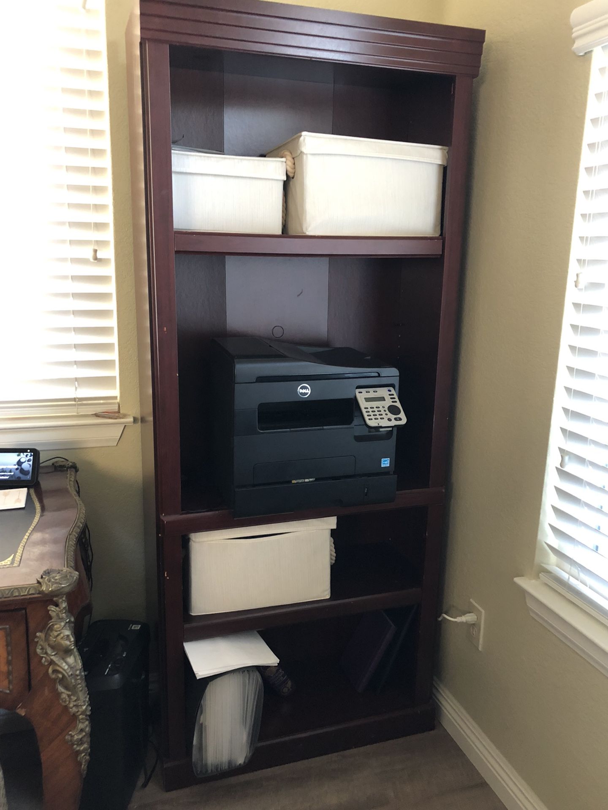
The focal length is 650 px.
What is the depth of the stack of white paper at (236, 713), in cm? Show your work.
Edges: (229, 635), (238, 767)
True size: about 33.0 cm
Apparent size = sqrt((238 - 229)^2 + (767 - 635)^2) = 132 px
Depth = focal length * true size / apparent size = 650 * 33.0 / 132 = 162.5 cm
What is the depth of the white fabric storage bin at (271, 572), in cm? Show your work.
Edges: (188, 575), (334, 558)
True size: about 37.3 cm
Apparent size = sqrt((334 - 188)^2 + (575 - 558)^2) = 147 px
Depth = focal length * true size / apparent size = 650 * 37.3 / 147 = 164.9 cm
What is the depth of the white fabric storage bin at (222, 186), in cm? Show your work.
Edges: (172, 191), (283, 191)
True size: about 25.1 cm
Apparent size = 283 - 172 = 111 px
Depth = focal length * true size / apparent size = 650 * 25.1 / 111 = 147.0 cm
